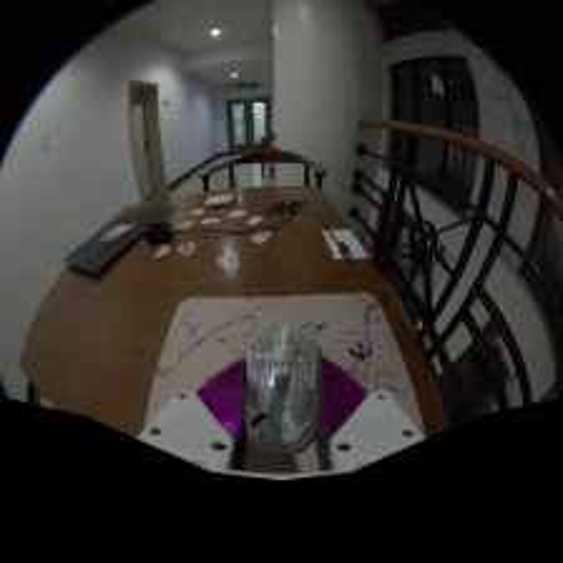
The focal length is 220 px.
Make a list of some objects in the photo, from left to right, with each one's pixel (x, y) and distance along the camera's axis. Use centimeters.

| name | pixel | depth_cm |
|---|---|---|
| black laptop | [106, 245] | 39.4 |
| black power adapter | [157, 235] | 39.2 |
| small paper sticker | [164, 250] | 38.2 |
| small paper sticker | [187, 247] | 38.6 |
| small paper sticker | [229, 260] | 35.0 |
| small paper sticker | [262, 237] | 40.6 |
| wooden chair | [267, 152] | 117.3 |
| black cable | [287, 207] | 51.5 |
| white paper sheet | [343, 235] | 41.6 |
| black cable | [343, 247] | 36.8 |
| beige mouse pad | [353, 330] | 24.0 |

